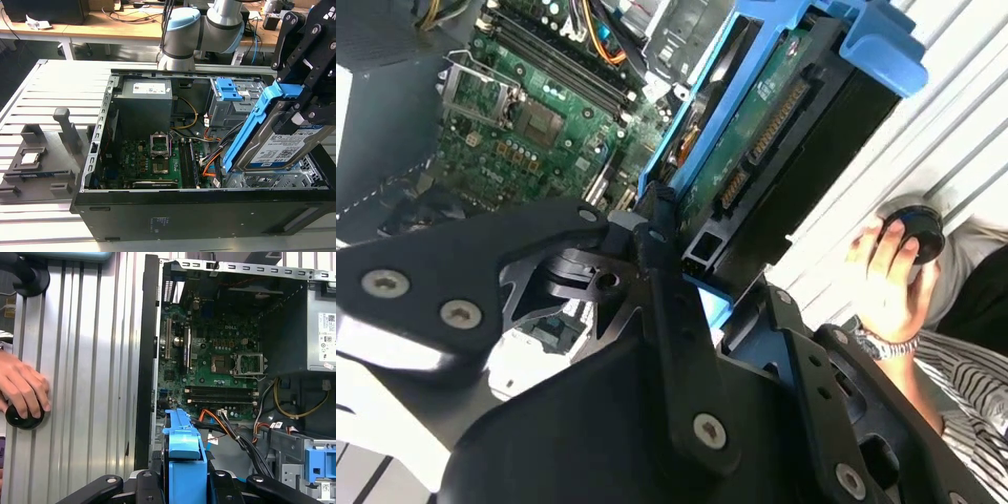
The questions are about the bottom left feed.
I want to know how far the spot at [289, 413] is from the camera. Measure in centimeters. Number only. 46.3
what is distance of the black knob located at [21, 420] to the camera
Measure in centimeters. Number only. 39.0
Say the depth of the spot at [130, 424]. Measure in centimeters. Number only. 45.5
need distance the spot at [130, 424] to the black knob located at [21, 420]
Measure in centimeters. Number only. 20.5
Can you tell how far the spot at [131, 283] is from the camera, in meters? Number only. 0.476
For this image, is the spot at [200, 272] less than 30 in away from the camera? Yep.
